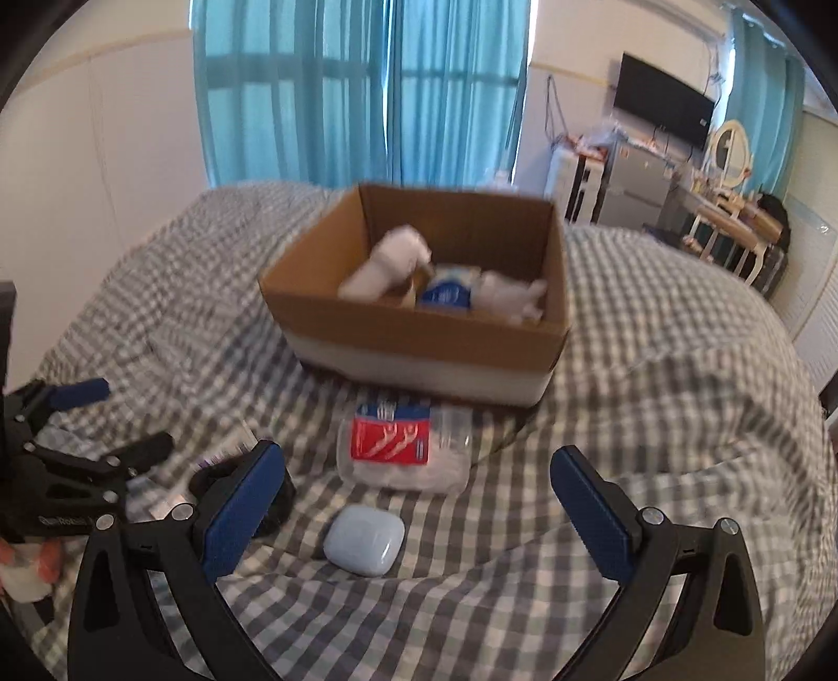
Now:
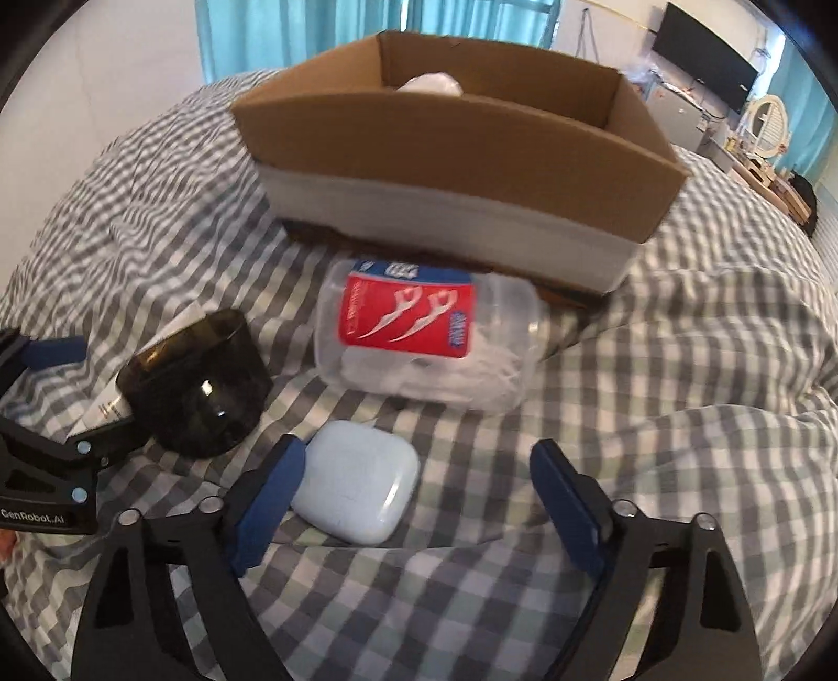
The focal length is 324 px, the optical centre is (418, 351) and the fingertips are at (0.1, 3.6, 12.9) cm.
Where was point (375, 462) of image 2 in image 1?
[377, 528]
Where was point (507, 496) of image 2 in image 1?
[461, 546]
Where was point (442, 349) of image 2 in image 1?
[413, 460]
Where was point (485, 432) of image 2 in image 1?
[446, 507]
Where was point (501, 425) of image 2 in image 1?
[456, 502]
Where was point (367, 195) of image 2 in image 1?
[361, 357]
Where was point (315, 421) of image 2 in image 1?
[337, 505]
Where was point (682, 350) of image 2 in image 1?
[589, 440]
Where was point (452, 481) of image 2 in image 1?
[426, 538]
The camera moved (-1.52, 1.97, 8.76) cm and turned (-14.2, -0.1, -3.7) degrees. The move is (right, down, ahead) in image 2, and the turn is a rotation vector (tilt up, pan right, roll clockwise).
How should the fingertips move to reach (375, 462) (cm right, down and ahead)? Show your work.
Match in image 1: (377, 528)
Lens distortion: too large to triangulate
Estimated depth ≈ 12.2 cm
Right of the camera ≈ -1.7 cm
Down from the camera ≈ 4.4 cm
From the fingertips = (right, down, depth) - fingertips = (-1.7, 4.4, 12.2) - (0.1, 3.6, 12.9) = (-1.8, 0.8, -0.7) cm
Between the fingers? yes
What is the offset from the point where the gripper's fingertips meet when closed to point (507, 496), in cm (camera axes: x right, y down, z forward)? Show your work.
Match in image 1: (461, 546)
Lens distortion: noticeable, but triangulation still works here
With the camera's turn undone = (461, 546) rotated by (14.2, 0.1, 3.7) degrees = (448, 451)
Disparity in x = 448 - 507 = -59 px
Pixels from centre = 448 - 418 = 30 px
Depth = (focal length * move right - pixels from centre * move ahead) / disparity = (324 * (-1.52) - 30 * 8.76) / (-59) = (-492.48 - 262.8) / (-59) = -755.28 / (-59) = 12.8 cm
Right of the camera ≈ 3.9 cm
Down from the camera ≈ 6.4 cm
From the fingertips = (right, down, depth) - fingertips = (3.9, 6.4, 12.8) - (0.1, 3.6, 12.9) = (3.8, 2.8, -0.1) cm
Between the fingers? no
